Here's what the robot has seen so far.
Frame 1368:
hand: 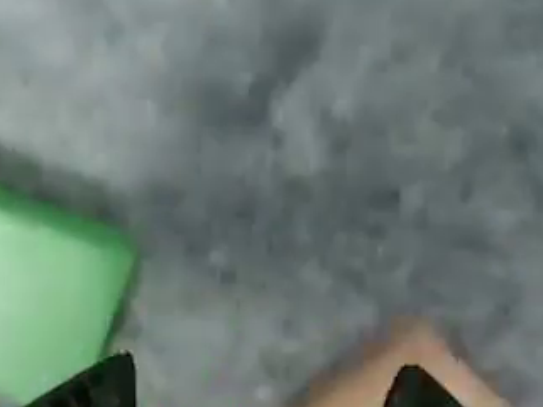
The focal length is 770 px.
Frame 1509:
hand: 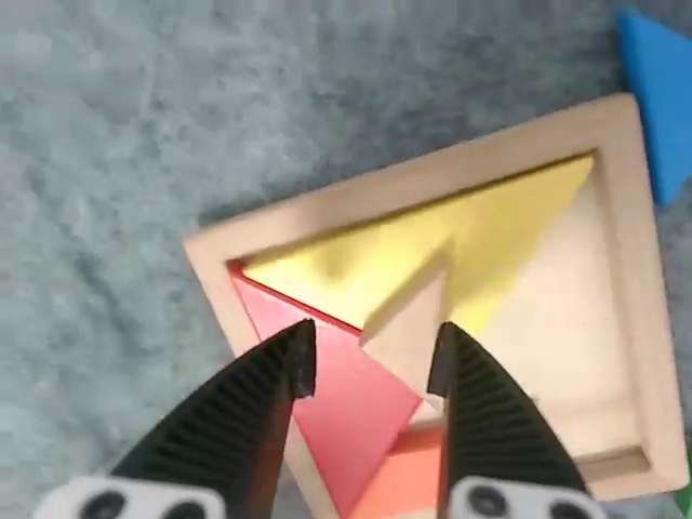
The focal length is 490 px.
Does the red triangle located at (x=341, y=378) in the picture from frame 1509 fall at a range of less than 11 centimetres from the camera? No.
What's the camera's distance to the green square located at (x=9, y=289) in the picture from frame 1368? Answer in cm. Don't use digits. Twelve centimetres.
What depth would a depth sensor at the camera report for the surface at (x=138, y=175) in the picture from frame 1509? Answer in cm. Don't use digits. Fifteen centimetres.
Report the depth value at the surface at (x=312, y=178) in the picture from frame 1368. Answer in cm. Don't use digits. Thirteen centimetres.
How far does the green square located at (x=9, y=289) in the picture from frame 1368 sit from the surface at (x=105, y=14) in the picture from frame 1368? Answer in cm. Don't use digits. Five centimetres.
